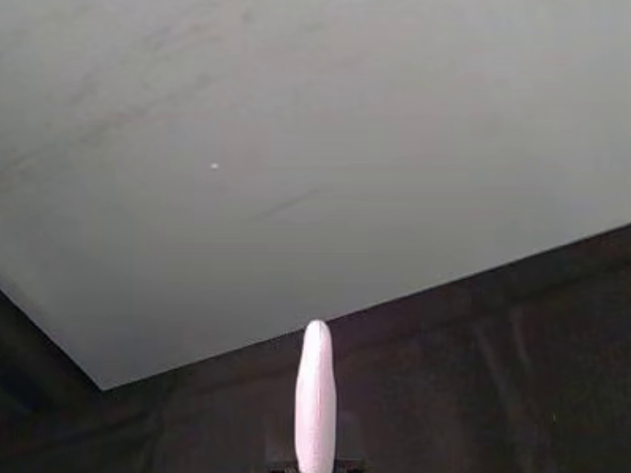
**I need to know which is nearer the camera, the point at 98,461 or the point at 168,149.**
The point at 98,461

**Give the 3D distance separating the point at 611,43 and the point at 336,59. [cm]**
28.7 centimeters

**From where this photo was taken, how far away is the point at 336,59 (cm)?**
68.4 centimeters

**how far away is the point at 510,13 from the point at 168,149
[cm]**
42.0 centimeters

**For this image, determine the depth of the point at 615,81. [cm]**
68.7 centimeters

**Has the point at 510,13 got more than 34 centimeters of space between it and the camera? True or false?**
True

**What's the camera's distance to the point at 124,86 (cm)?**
71.4 centimeters

